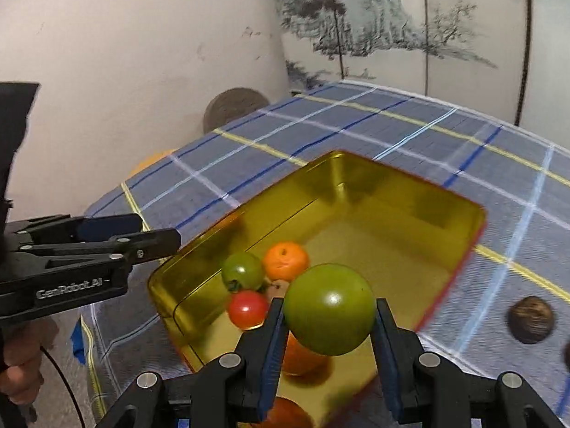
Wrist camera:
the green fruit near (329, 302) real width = 33 mm
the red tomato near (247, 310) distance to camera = 193 mm
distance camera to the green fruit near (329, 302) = 95 mm
